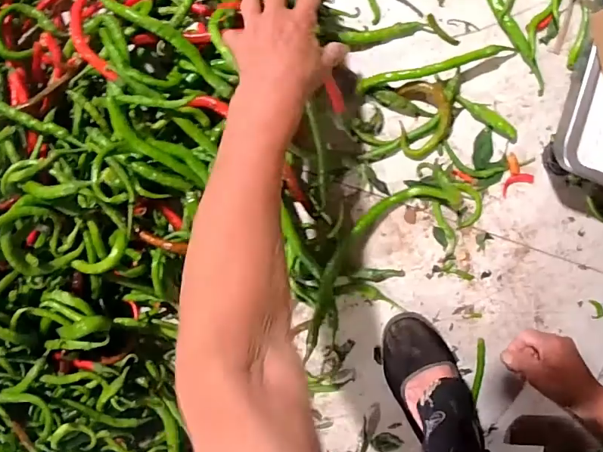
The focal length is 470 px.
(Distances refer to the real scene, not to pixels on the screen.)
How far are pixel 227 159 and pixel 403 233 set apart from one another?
0.270 meters

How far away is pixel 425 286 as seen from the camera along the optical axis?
0.541 metres

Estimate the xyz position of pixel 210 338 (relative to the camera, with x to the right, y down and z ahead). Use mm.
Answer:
(-56, 67, 270)

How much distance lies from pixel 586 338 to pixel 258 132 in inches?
19.61

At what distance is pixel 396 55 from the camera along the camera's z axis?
19.02 inches

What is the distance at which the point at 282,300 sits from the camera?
31.1 centimetres

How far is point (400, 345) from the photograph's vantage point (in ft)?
1.748

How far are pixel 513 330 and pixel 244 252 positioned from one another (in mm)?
405

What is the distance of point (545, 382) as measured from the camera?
39.7 centimetres

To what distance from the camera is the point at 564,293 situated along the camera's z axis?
50.9 centimetres

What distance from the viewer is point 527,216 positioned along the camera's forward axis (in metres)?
0.497

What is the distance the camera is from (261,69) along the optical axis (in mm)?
356

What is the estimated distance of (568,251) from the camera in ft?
1.630

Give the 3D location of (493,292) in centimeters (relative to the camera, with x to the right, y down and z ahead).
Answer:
(23.1, 8.3, 52.7)

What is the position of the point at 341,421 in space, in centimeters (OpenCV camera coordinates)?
(5.0, 27.8, 61.7)
